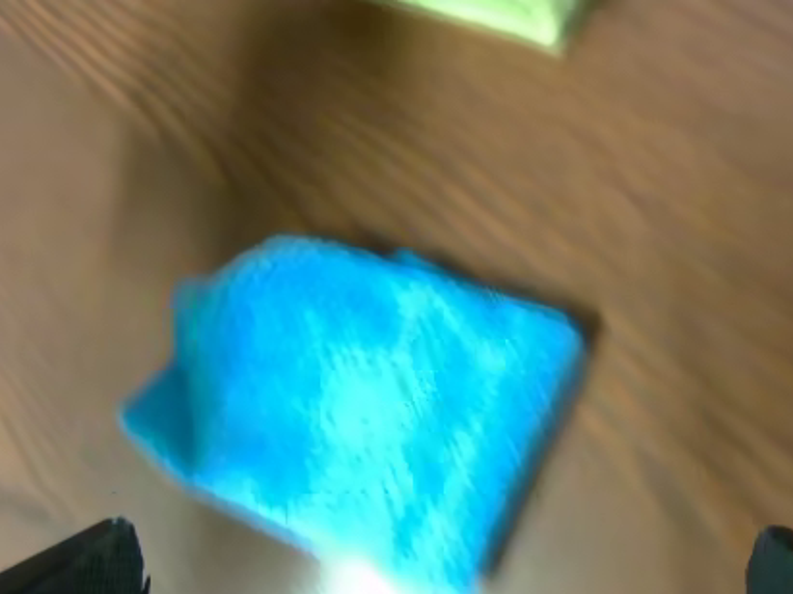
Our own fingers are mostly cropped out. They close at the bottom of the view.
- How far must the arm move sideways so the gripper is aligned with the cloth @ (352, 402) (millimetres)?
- left by 35 mm
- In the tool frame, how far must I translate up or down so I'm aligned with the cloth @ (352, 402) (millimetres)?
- down by 52 mm
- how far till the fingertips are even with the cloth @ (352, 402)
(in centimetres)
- 14.3 cm
